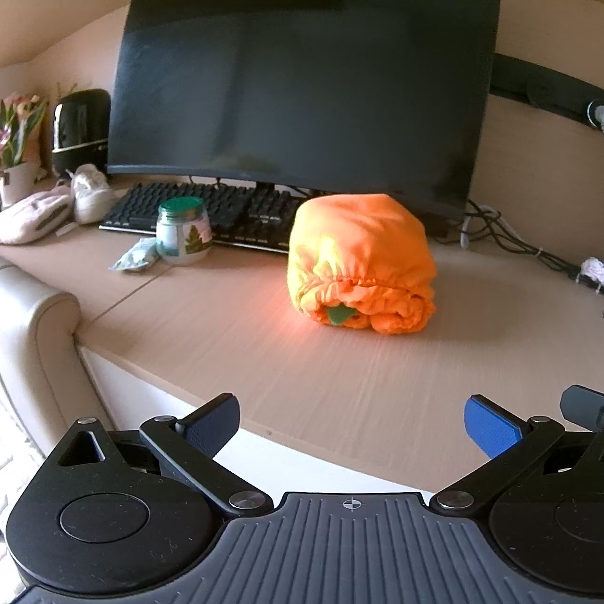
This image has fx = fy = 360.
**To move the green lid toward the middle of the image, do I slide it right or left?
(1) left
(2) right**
(2)

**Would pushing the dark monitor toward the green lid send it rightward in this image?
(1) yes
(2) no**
(2)

